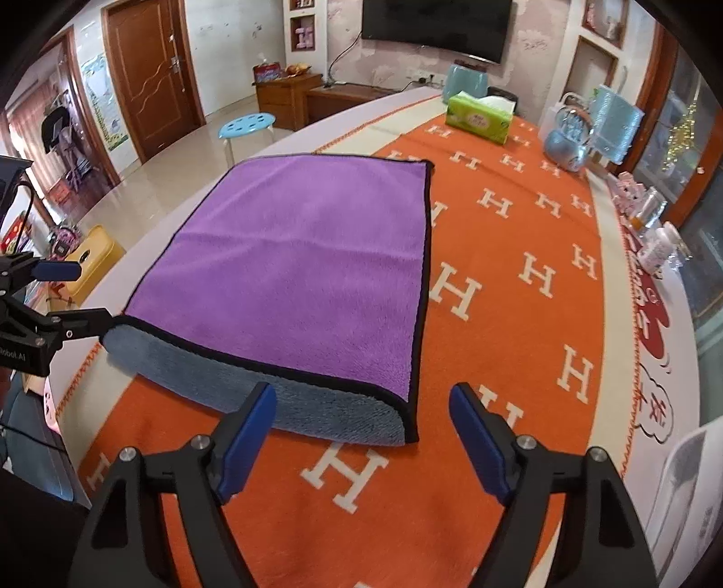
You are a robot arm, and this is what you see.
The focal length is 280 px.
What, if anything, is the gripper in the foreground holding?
Nothing; its jaws are open and empty.
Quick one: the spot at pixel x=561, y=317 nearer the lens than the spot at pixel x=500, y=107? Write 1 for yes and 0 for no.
1
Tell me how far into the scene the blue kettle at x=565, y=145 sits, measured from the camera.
approx. 38.8 cm
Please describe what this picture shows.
A robot's gripper is positioned over a table in a home, where a cloth lies on a patterned covering with various household items around it.
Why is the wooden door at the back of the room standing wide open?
The brown wooden door at the back is closed, not wide open.
